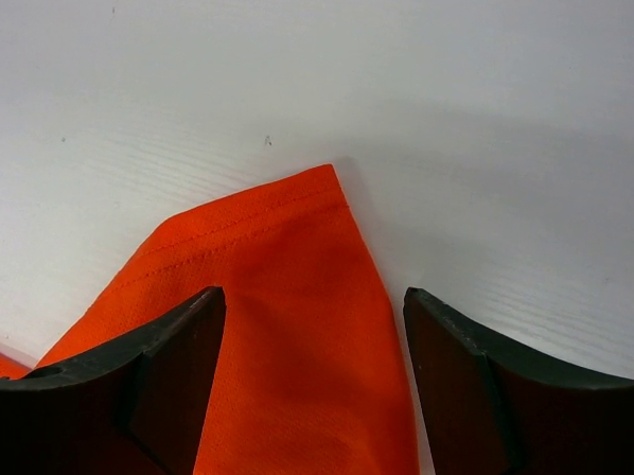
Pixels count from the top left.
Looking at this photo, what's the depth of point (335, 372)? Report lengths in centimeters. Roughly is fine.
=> roughly 15 cm
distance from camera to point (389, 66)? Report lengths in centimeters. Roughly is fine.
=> roughly 17 cm
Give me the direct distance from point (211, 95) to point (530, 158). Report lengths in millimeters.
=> roughly 131 mm
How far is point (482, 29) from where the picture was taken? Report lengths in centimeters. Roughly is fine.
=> roughly 16 cm
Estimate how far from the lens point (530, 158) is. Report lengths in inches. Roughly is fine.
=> roughly 6 in
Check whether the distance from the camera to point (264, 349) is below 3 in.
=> no
